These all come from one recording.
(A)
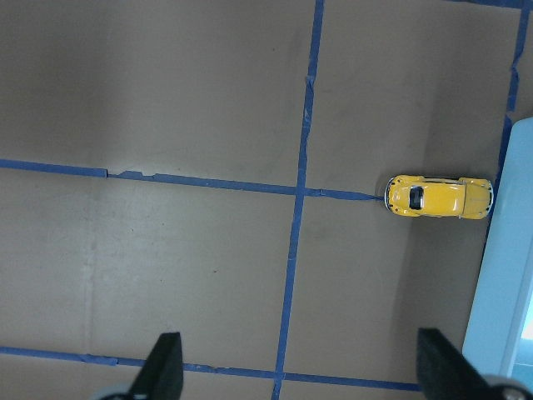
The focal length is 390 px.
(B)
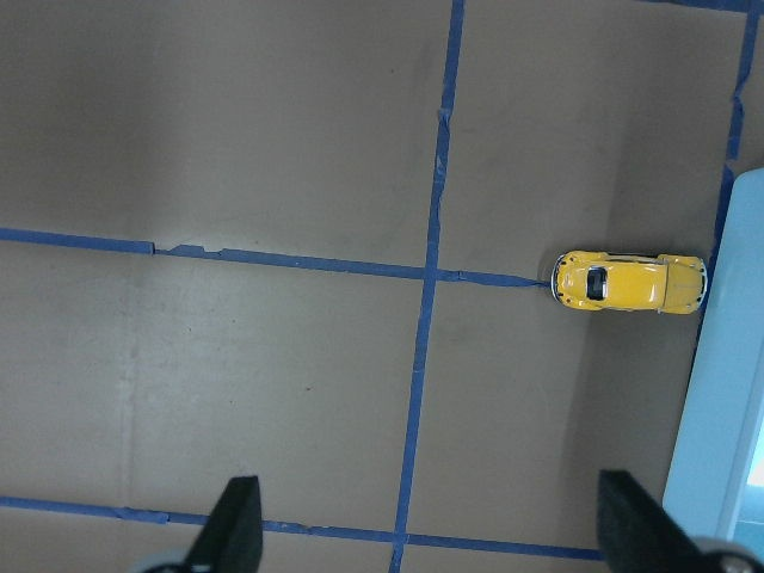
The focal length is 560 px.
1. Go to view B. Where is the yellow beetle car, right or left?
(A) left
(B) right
(B)
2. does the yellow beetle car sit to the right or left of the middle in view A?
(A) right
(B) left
(A)
